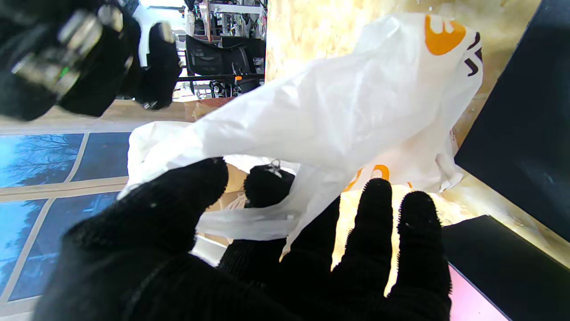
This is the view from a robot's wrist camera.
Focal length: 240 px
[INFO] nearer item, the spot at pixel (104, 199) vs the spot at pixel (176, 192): spot at pixel (176, 192)
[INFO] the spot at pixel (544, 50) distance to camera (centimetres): 13.8
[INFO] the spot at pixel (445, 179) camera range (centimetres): 19.6
